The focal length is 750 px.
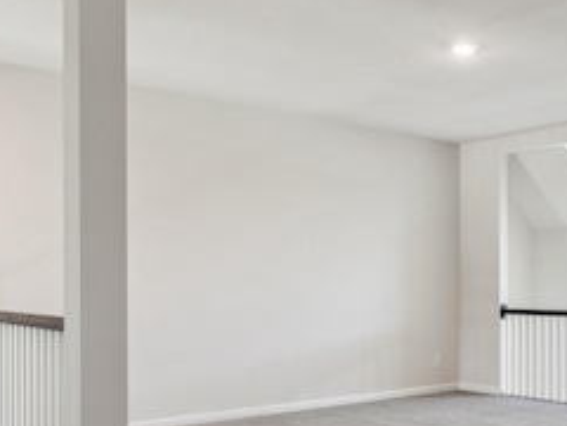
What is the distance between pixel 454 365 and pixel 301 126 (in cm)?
281

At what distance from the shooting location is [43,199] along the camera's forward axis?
5.63 meters

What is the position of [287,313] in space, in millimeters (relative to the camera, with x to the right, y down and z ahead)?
(53, 843, 6429)

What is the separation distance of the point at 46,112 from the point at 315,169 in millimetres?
2106

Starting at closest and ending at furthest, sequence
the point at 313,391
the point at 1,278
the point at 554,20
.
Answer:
1. the point at 554,20
2. the point at 1,278
3. the point at 313,391

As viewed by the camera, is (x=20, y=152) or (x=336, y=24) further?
(x=20, y=152)

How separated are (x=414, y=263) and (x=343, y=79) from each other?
2380 millimetres

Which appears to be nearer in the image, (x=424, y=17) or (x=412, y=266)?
(x=424, y=17)

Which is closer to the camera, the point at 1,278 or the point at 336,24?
the point at 336,24

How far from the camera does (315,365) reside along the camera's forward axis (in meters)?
6.55

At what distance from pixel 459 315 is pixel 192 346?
2.79 m

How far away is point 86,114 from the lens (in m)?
2.83

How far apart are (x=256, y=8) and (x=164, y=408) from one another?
309 centimetres

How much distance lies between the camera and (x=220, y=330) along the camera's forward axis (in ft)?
20.1

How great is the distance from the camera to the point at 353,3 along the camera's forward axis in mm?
4047

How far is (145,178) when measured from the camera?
19.4 feet

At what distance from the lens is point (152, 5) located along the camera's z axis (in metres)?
4.29

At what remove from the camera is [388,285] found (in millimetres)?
7017

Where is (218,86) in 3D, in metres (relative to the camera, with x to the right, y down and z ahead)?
(-0.42, -0.91, 5.86)

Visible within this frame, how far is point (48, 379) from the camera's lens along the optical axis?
10.5 ft

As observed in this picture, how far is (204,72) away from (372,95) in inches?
49.7

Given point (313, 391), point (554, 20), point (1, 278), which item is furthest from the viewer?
point (313, 391)

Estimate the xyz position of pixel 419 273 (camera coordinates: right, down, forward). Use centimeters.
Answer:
(132, 58, 722)
